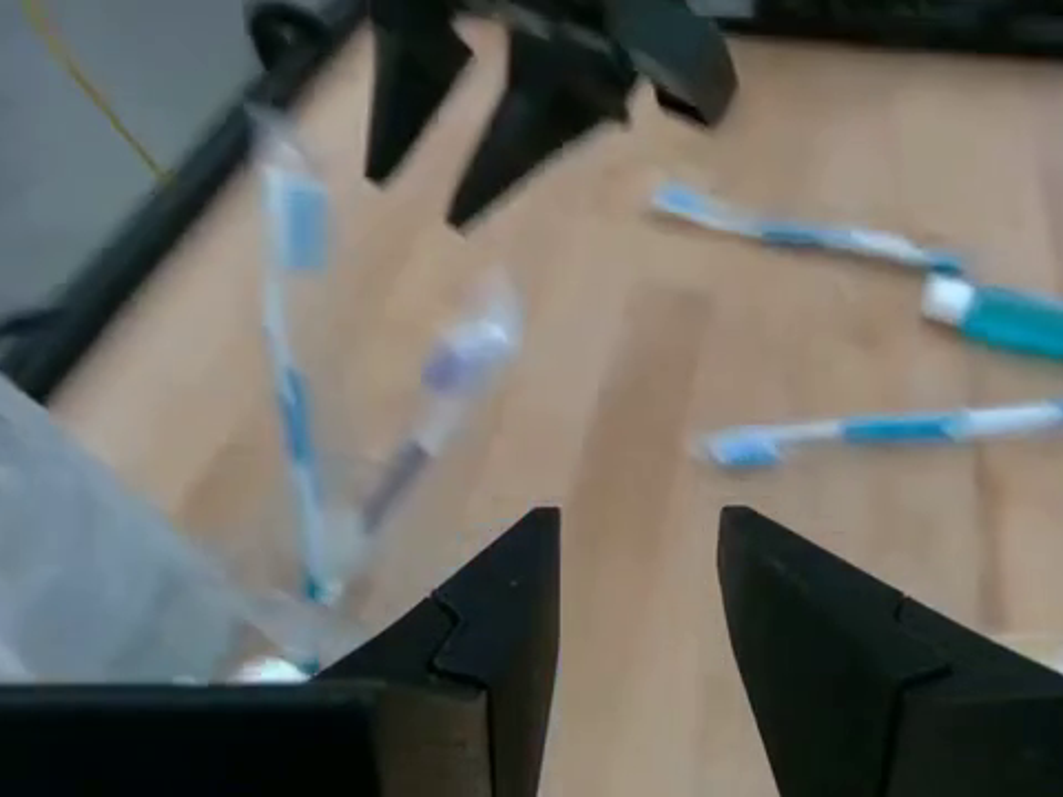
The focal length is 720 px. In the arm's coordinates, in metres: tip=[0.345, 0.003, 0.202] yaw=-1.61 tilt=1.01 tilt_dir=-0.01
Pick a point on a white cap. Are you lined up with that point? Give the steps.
White cap: at (948, 295)
Going straight down, the gripper lands at: (615, 789)
Error right in the image ≈ 0.186 m
Error up in the image ≈ 0.230 m
Image right, in the arm's axes = (cos(yaw), sin(yaw)) = (cos(-1.61), sin(-1.61)) = (-0.039, -0.999)
Image up, in the arm's axes = (-sin(yaw), cos(yaw)) = (0.999, -0.039)
Move = error right * image right + error up * image up = 0.186 * (-0.039, -0.999) + 0.230 * (0.999, -0.039) = (0.223, -0.195) m
Goal = tip + move = (0.345, 0.003) + (0.223, -0.195) = (0.568, -0.192) m
Distance to move = sqrt(0.223^2 + (-0.195)^2) = 0.296 m
Lined up (within 0.02 m)? 0.296 >= 0.02, so no
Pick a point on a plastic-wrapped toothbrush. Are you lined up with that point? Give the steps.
Plastic-wrapped toothbrush: at (678, 200)
Going straight down, the gripper lands at: (615, 789)
Error right in the image ≈ 0.052 m
Error up in the image ≈ 0.335 m
Image right, in the arm's axes = (cos(yaw), sin(yaw)) = (cos(-1.61), sin(-1.61)) = (-0.039, -0.999)
Image up, in the arm's axes = (-sin(yaw), cos(yaw)) = (0.999, -0.039)
Move = error right * image right + error up * image up = 0.052 * (-0.039, -0.999) + 0.335 * (0.999, -0.039) = (0.333, -0.065) m
Goal = tip + move = (0.345, 0.003) + (0.333, -0.065) = (0.678, -0.062) m
Distance to move = sqrt(0.333^2 + (-0.065)^2) = 0.339 m
Lined up (within 0.02 m)? 0.339 >= 0.02, so no
